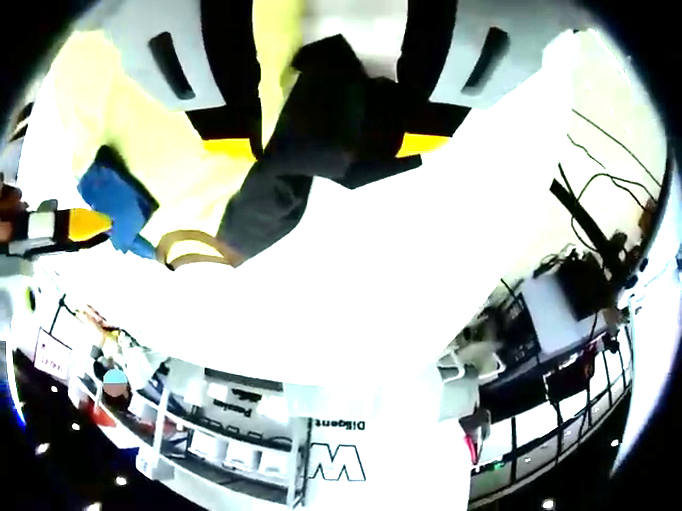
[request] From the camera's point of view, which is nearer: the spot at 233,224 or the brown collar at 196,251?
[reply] the spot at 233,224
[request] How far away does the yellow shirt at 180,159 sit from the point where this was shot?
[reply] 15.5 cm
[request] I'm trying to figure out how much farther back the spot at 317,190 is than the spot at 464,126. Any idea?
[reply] 5.5 cm
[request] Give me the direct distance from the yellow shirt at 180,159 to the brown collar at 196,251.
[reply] 12.8 cm
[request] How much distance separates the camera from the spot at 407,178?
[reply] 17.3 cm
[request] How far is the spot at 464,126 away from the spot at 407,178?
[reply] 6.7 cm
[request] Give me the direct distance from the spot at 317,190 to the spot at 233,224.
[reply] 9.2 cm
